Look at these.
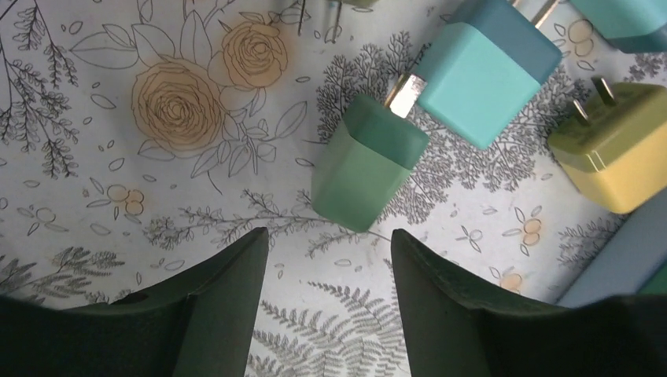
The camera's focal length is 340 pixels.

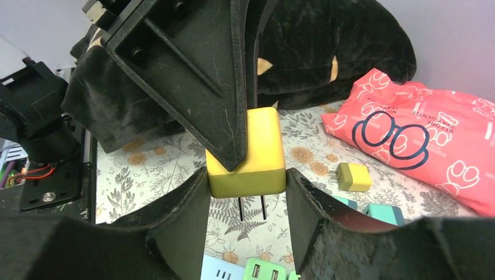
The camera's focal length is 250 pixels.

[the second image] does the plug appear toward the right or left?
right
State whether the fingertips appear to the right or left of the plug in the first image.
left
